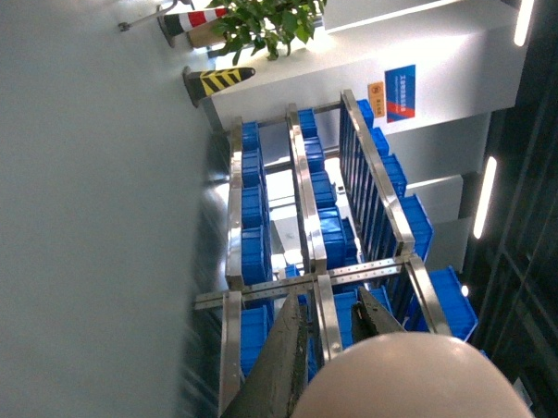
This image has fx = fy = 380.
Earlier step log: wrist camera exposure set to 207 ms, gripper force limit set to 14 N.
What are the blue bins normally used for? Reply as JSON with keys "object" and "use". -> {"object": "blue bins", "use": "storing and sorting parts or small items"}
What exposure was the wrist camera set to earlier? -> It was set to 207 ms.
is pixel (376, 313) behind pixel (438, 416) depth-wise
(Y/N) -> Y
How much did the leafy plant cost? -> I can't tell the plant's price from a photo.
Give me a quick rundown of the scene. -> The view is tilted and shows a metal rack holding many blue plastic bins, next to a broad plain grey surface. Striped objects and a leafy green plant sit near the top, with bright strip lights on the right. A rounded pale shape and dark gripper-like parts fill the bottom foreground.
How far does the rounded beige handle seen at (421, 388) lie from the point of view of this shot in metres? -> 0.071 meters
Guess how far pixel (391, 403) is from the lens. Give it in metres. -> 0.070 meters
